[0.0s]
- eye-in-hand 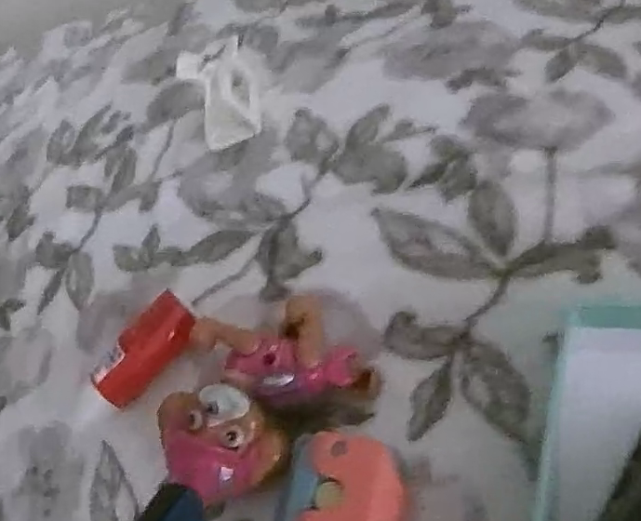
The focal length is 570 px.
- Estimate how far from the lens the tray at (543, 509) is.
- 0.135 metres
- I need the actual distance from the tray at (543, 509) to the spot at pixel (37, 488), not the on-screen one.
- 0.215 metres
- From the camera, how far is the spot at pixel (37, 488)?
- 0.225 metres
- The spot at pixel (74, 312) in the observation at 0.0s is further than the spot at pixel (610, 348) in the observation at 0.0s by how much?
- 0.103 metres
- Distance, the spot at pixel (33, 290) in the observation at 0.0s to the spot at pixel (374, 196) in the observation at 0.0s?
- 0.197 metres
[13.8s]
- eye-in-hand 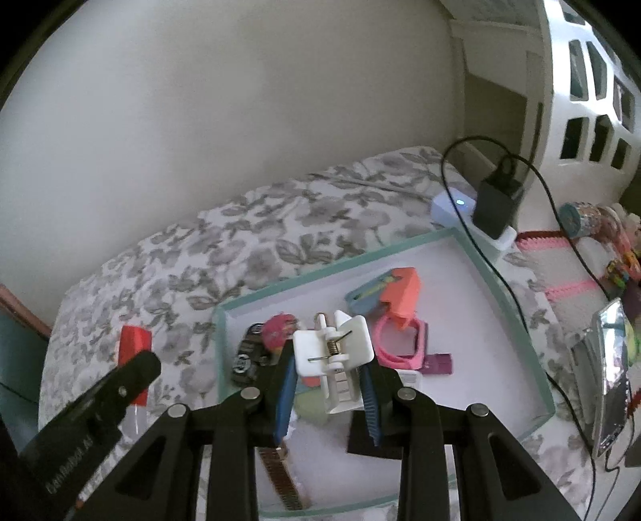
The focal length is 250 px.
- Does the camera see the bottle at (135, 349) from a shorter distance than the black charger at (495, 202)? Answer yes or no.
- yes
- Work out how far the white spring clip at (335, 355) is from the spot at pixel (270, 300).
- 0.184 metres
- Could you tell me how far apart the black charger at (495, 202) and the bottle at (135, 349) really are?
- 0.329 metres
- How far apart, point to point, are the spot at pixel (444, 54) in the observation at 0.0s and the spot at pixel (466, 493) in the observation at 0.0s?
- 0.231 metres
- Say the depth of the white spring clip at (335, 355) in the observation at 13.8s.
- 0.108 metres
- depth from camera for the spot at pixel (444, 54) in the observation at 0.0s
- 0.299 metres
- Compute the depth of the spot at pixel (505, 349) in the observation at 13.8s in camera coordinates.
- 0.190 metres
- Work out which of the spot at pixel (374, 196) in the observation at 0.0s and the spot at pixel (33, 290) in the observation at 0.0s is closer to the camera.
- the spot at pixel (374, 196) in the observation at 0.0s
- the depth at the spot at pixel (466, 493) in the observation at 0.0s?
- 0.171 metres
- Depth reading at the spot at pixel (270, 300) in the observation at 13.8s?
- 0.279 metres
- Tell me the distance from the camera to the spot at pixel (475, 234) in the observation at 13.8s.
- 0.247 metres
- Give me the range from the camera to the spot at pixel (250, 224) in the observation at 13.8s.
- 0.387 metres
